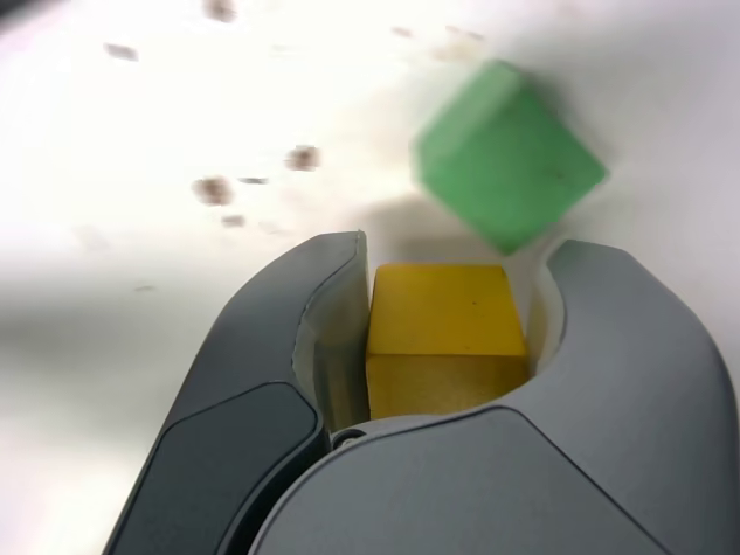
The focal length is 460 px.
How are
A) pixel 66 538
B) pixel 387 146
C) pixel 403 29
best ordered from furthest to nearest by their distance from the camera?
pixel 66 538 > pixel 387 146 > pixel 403 29

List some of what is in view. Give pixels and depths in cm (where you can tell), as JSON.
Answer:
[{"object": "green cube", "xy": [509, 155], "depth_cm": 13.2}, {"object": "yellow cube", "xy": [441, 337]}]

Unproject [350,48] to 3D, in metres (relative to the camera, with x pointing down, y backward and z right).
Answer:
(-0.077, -0.153, -0.007)

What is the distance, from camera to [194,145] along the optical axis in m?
0.17

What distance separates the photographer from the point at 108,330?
226mm

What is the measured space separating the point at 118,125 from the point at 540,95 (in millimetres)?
155

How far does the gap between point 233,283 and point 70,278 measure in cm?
7.7

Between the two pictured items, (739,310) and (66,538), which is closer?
(739,310)

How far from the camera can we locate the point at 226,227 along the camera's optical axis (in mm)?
192

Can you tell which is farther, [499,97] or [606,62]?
[606,62]

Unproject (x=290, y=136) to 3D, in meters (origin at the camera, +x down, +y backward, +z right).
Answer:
(-0.053, -0.170, -0.030)

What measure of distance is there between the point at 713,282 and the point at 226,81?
0.22 meters

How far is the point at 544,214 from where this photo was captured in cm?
14.0

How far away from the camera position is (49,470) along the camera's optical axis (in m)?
0.29

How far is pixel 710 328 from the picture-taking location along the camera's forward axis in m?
0.21

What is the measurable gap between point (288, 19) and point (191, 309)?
5.27 inches

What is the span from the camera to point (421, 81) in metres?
0.16

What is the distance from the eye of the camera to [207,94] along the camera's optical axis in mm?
163
